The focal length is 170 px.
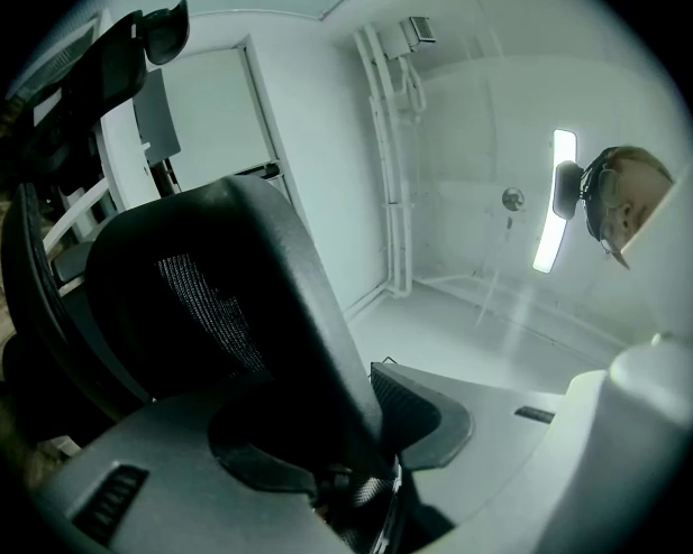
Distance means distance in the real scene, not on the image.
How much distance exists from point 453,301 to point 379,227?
1628mm

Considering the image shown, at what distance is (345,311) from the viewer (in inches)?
87.24

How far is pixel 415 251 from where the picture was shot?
2.729 m

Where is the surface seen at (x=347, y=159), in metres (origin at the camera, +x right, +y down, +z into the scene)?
(0.018, -1.220, 1.571)

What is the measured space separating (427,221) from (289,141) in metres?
2.046

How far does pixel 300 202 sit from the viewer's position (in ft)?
4.681

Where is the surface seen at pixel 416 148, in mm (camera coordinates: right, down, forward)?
(844, -1551, 1701)

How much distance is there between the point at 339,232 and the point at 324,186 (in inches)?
19.81

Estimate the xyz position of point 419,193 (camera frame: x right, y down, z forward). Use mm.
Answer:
(1020, -1170, 2151)

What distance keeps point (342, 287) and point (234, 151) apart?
1760 mm

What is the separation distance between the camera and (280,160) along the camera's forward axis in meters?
1.281

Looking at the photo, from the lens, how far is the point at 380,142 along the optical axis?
1.498 metres

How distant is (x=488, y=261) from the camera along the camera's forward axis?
6.281ft

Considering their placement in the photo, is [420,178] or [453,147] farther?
[420,178]

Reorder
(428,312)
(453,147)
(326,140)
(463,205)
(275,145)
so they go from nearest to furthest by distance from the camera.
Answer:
1. (275,145)
2. (326,140)
3. (453,147)
4. (463,205)
5. (428,312)

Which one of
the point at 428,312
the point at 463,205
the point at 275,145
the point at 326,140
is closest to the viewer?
the point at 275,145

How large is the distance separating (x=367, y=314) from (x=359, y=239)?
110.1 cm

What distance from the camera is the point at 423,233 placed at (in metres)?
2.473

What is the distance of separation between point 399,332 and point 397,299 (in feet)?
1.979

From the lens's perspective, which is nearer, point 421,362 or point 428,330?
point 421,362

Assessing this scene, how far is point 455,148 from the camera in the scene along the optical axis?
1.526 metres

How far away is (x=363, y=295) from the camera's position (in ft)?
7.867

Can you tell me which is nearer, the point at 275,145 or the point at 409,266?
the point at 275,145
